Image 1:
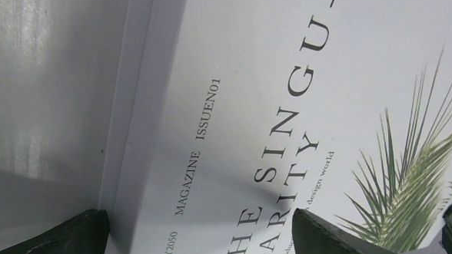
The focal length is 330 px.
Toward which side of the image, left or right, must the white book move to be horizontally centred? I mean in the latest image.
left
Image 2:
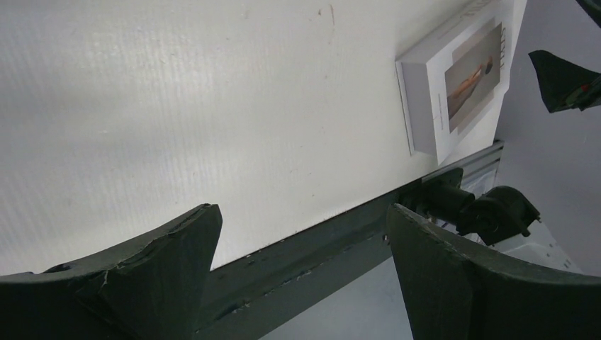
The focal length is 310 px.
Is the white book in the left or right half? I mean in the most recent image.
right
